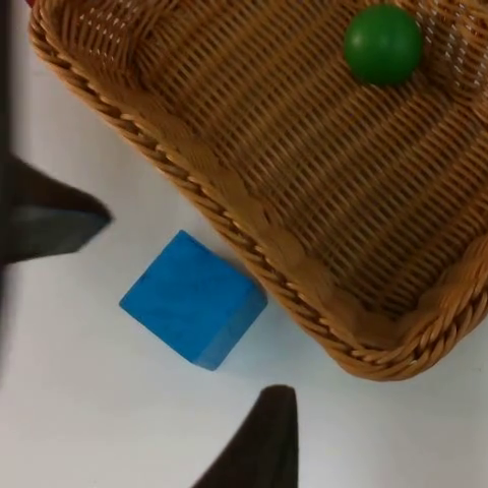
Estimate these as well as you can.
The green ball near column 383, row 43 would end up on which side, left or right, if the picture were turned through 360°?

Right.

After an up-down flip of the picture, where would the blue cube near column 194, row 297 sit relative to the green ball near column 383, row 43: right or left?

Left.

